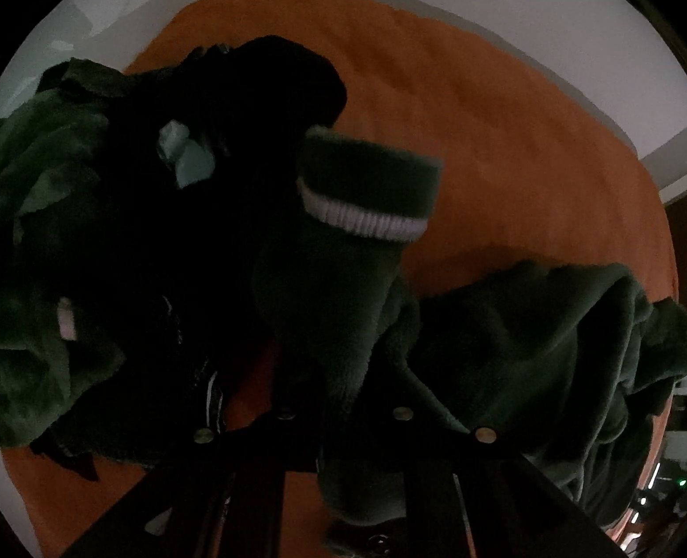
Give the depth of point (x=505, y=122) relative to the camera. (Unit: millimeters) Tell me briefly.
Approximately 294 mm.
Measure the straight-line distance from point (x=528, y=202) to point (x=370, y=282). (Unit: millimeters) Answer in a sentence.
I'd say 275 mm.
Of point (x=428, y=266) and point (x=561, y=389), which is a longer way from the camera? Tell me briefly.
Probably point (x=428, y=266).
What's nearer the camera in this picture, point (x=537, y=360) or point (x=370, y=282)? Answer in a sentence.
The nearer one is point (x=370, y=282).
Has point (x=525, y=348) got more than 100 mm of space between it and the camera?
Yes.
